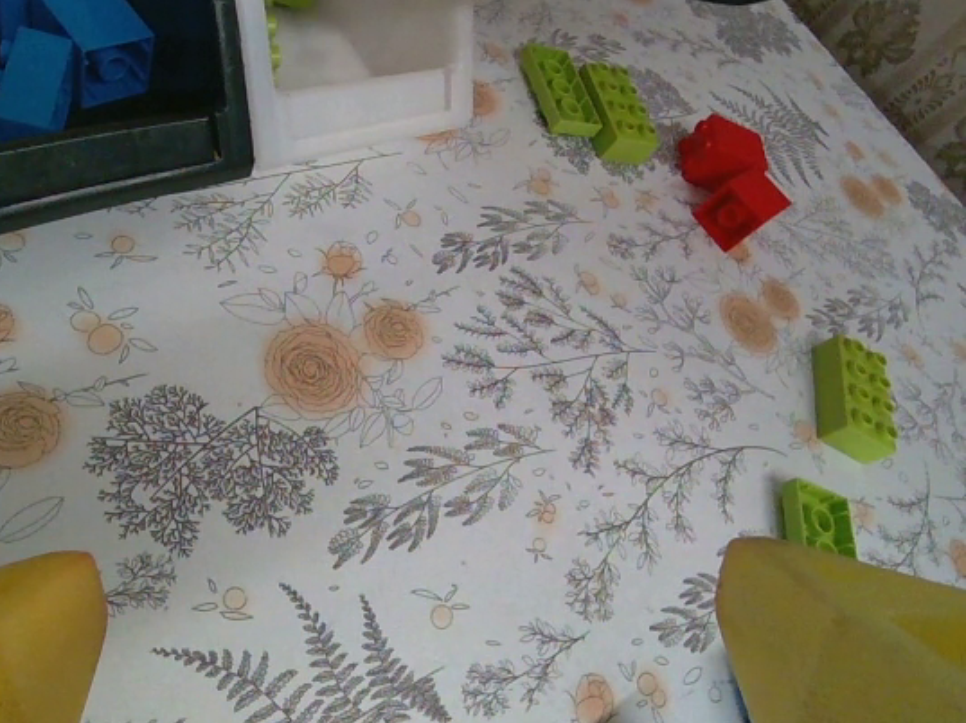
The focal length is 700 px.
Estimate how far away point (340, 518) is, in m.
0.252
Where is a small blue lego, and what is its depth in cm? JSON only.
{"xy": [85, 9], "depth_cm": 28.0}
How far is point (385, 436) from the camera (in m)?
0.275
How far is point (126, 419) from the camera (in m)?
0.241
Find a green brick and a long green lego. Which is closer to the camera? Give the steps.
Green brick: pixel (851, 385), depth: about 36.9 cm
Long green lego: pixel (563, 103), depth: about 40.9 cm
Compare the depths: 36.9 < 40.9
Closer: green brick
